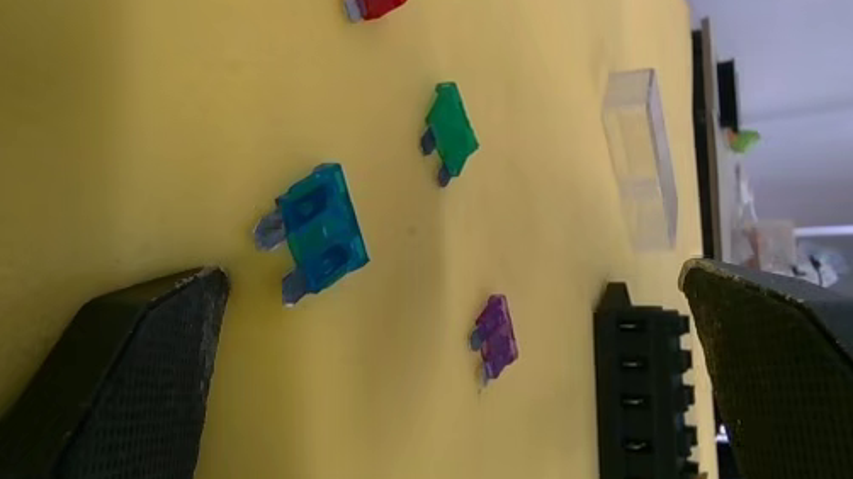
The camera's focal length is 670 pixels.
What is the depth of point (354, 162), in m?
0.127
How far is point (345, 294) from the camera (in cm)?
12.0
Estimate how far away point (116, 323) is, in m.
0.067
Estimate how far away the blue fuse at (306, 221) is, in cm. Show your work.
True span ≈ 1.7 cm
Endpoints: (290, 186), (334, 282)
Apparent span = √((334 − 290)² + (282 − 186)²) = 106 px
Distance = focal length × true span ÷ apparent span = 670 × 1.7 ÷ 106 = 10.7 cm
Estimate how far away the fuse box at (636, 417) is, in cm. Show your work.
True span ≈ 3.4 cm
Endpoints: (596, 419), (684, 416)
Apparent span = √((684 − 596)² + (419 − 416)²) = 88 px
Distance = focal length × true span ÷ apparent span = 670 × 3.4 ÷ 88 = 25.9 cm
